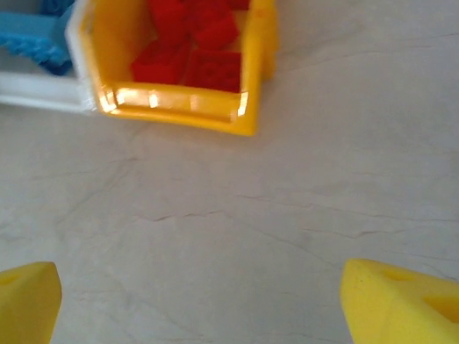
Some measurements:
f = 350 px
Query: Give the straight-line distance between the yellow-orange bin near <180, 102> and the tool tip. [cm] Just the number.
Result: 15.1
